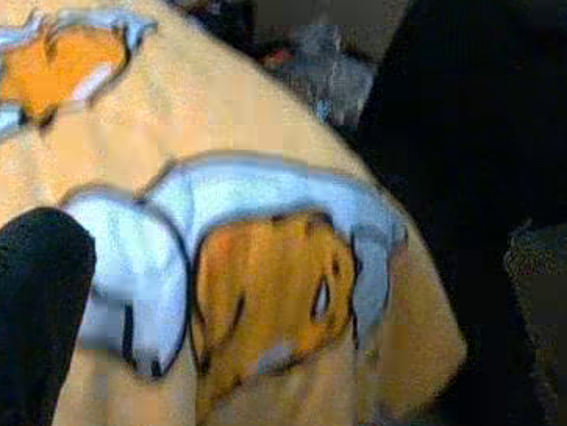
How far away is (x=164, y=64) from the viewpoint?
1.573ft

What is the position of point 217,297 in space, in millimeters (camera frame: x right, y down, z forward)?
(-38, 49, 368)

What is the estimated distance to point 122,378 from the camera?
33.6 cm

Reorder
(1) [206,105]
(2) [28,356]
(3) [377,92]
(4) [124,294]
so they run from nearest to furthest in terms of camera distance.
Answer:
(2) [28,356] → (4) [124,294] → (1) [206,105] → (3) [377,92]

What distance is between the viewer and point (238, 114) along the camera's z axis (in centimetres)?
45.2

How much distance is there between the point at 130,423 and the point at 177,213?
0.386 ft

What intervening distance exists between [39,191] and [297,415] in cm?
23.2

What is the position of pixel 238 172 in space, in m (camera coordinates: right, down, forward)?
(-0.029, -0.025, 0.404)

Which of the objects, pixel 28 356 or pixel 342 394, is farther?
pixel 342 394

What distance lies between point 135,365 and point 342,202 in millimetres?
180

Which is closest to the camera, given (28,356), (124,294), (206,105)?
(28,356)

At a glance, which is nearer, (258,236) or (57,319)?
(57,319)

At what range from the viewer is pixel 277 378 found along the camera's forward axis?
0.419 metres

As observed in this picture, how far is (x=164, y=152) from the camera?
1.309ft

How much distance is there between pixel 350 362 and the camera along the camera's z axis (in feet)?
1.501

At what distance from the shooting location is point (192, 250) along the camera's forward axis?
1.188 ft

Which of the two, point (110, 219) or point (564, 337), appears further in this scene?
point (110, 219)

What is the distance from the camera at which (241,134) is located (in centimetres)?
43.4

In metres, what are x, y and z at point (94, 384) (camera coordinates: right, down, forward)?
(-0.099, 0.089, 0.330)

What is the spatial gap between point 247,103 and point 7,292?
0.405 m

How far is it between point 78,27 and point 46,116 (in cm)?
12.8

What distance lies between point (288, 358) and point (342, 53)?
0.857 metres

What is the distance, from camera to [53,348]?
0.078 m
